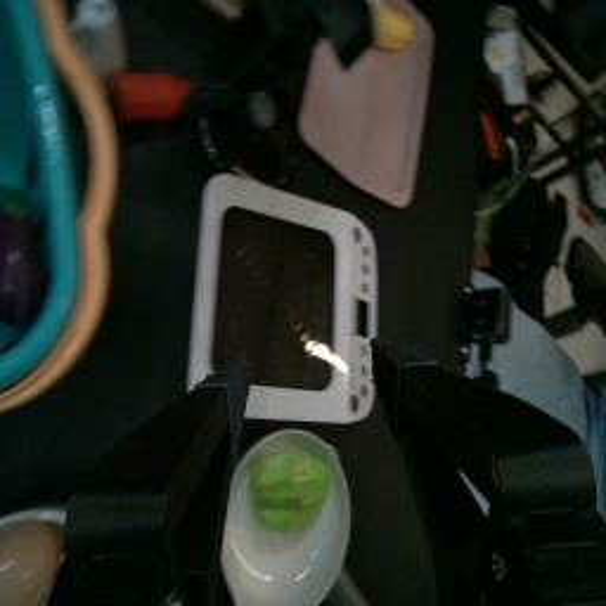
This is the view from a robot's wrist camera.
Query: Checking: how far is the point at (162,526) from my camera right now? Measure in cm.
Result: approximately 6.9cm
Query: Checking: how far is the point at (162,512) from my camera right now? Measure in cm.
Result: approximately 6.9cm
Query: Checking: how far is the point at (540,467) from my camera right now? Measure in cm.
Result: approximately 7.2cm
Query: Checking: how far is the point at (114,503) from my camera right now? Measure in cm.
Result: approximately 7.0cm
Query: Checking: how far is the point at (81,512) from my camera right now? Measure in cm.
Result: approximately 6.9cm
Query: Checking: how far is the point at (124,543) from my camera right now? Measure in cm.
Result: approximately 6.9cm
